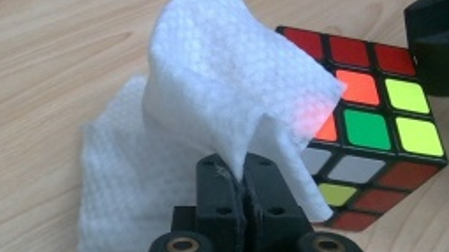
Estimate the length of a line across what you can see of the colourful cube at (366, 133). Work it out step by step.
Actual span ≈ 6.8 cm
Edges: (335, 36), (391, 207)
Apparent span = √((391 − 335)² + (207 − 36)²) = 180 px
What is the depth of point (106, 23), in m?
0.21
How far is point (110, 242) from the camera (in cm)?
12.3
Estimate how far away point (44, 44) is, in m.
0.20
